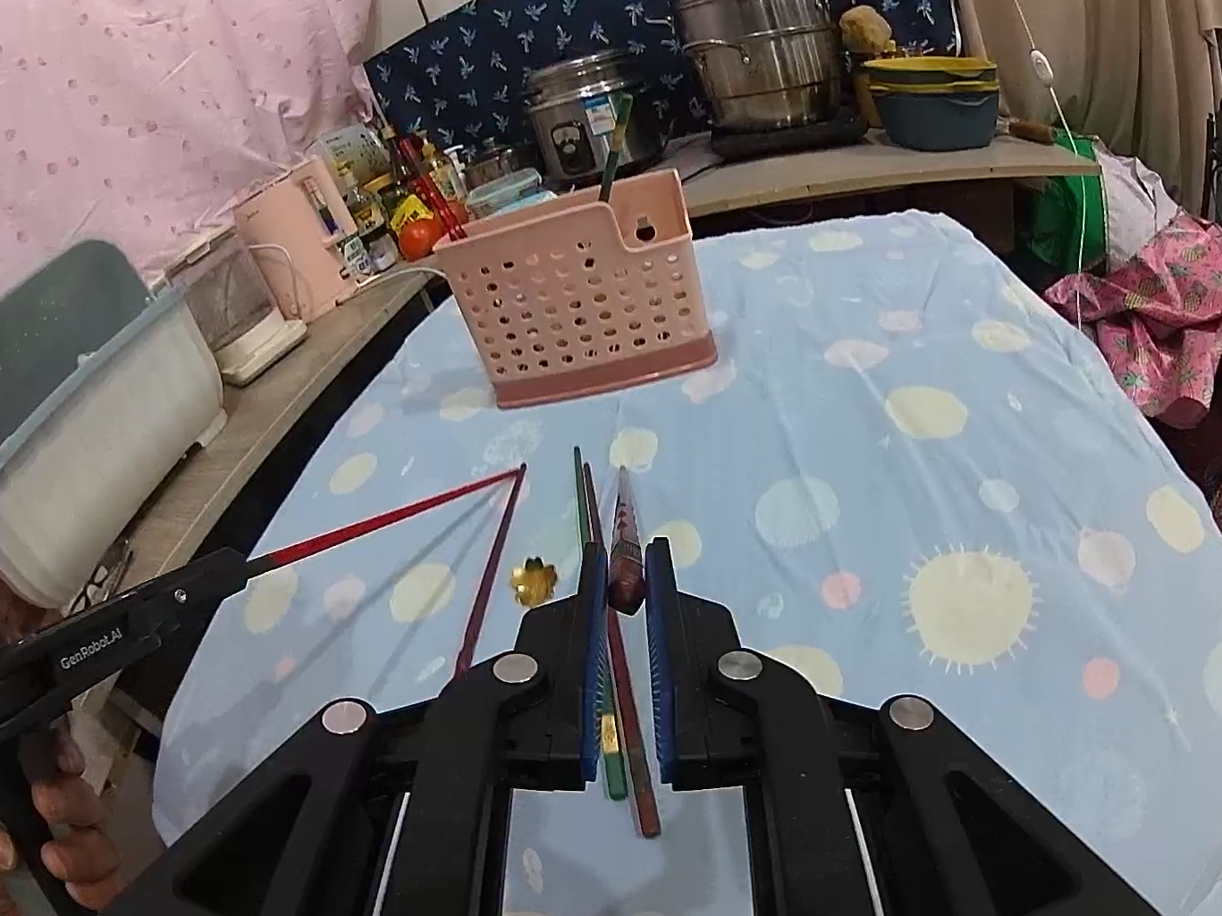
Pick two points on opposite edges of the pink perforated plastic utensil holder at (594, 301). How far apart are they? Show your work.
Actual size ≈ 18.1 cm
Edge pixels: (465, 324), (696, 262)
Size in pixels = √((696 - 465)² + (324 - 262)²) = 239 px
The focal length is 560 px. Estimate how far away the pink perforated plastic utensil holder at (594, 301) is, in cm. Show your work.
Distance from the camera = focal length · actual size / size in pixels = 560 · 18.1 / 239 = 42.4 cm
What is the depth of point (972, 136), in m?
0.661
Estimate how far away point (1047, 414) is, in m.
0.275
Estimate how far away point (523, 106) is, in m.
1.203
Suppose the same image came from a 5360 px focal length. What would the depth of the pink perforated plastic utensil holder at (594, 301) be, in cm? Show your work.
Distance from the camera = focal length · actual size / size in pixels = 5360 · 18.1 / 239 = 405.9 cm
